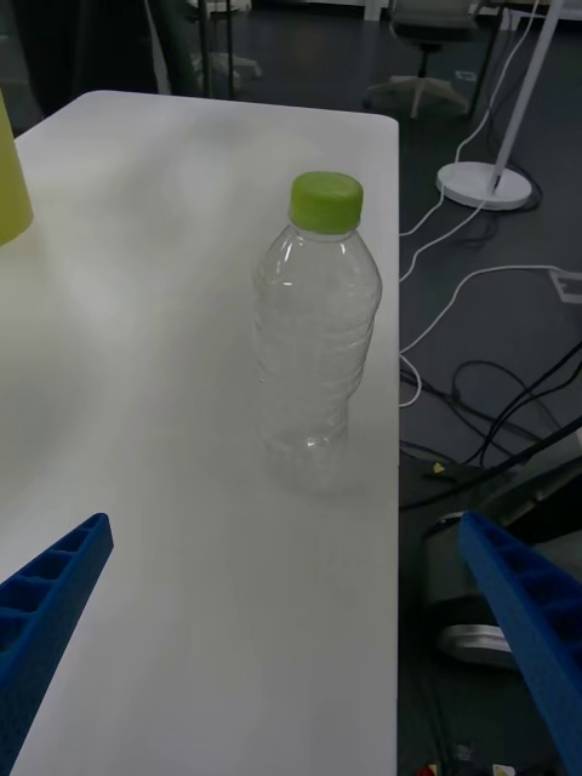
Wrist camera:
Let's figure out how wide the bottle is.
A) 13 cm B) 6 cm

B) 6 cm

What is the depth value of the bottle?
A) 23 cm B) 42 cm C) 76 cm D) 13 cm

A) 23 cm

